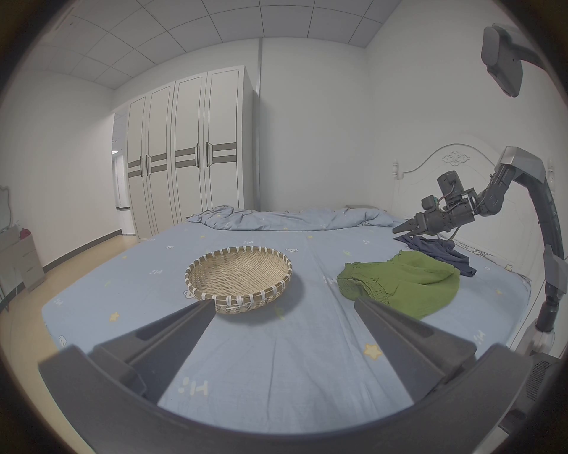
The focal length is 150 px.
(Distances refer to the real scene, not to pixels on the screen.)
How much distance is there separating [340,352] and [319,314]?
0.104 metres

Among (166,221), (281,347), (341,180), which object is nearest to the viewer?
(281,347)

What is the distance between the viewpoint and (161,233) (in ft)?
2.761

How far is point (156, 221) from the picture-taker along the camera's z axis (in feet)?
4.791

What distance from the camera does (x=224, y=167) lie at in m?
1.324

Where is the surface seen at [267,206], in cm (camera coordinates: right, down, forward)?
(-21.0, -26.2, 194.7)

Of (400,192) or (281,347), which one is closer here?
(281,347)

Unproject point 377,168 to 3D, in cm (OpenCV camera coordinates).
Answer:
(115.2, -72.3, 165.5)

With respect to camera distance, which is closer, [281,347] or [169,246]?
[281,347]

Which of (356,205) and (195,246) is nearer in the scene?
(195,246)

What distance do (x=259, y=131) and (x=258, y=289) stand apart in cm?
184.6

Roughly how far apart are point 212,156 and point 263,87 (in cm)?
116.2

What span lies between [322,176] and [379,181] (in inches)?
27.90

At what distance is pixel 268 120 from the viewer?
163.1cm

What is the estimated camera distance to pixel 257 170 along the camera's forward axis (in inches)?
70.86

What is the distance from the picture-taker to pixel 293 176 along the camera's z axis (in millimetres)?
1839

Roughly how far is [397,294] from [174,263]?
0.722 meters

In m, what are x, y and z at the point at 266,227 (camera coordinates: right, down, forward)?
(-0.105, 0.005, 0.927)

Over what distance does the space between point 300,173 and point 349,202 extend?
0.753 meters

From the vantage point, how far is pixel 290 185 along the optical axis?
186.8 centimetres

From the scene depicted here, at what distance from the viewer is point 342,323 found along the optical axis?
0.948ft

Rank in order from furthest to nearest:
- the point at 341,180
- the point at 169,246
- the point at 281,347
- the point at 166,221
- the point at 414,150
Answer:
the point at 341,180
the point at 166,221
the point at 414,150
the point at 169,246
the point at 281,347

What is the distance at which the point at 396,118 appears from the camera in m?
1.158
